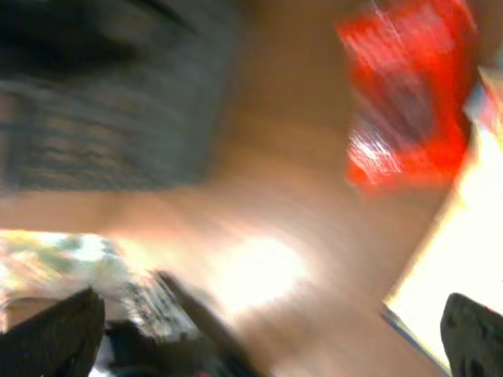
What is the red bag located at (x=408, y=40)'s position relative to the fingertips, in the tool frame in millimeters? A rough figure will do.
Right 125 millimetres, up 53 millimetres, forward 276 millimetres.
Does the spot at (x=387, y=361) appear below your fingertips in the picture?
Yes.
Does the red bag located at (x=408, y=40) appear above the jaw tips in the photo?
Yes.
